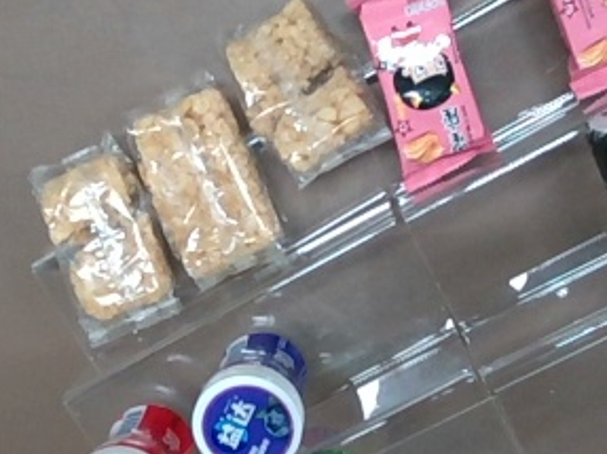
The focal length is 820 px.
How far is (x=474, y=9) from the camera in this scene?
520mm

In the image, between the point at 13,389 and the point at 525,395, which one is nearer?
the point at 525,395

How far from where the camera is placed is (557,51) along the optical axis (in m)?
0.521

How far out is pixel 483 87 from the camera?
528 millimetres

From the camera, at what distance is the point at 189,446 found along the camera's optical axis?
1.577 feet

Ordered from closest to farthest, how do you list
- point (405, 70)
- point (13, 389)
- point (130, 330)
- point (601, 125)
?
point (601, 125) < point (405, 70) < point (130, 330) < point (13, 389)

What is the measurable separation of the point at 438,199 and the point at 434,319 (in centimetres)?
8.1

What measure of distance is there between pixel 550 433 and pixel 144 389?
278 millimetres

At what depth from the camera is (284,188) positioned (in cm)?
54.0

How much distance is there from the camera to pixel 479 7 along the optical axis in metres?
0.520

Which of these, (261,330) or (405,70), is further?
(261,330)

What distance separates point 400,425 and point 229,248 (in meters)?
0.172

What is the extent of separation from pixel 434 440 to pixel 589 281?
0.147 meters

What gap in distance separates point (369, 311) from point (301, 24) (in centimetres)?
19.1

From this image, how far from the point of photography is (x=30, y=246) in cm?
56.7

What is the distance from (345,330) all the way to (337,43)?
188mm

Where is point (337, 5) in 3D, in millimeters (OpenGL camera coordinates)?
(21, 140, -528)

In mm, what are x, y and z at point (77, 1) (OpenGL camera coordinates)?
(-148, 147, -539)

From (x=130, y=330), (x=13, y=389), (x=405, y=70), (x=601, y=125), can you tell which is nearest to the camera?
(x=601, y=125)

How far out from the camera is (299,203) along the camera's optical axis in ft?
1.774

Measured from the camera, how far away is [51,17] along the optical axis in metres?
0.542

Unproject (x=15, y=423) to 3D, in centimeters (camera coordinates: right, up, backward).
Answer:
(-21.3, -14.6, -58.8)
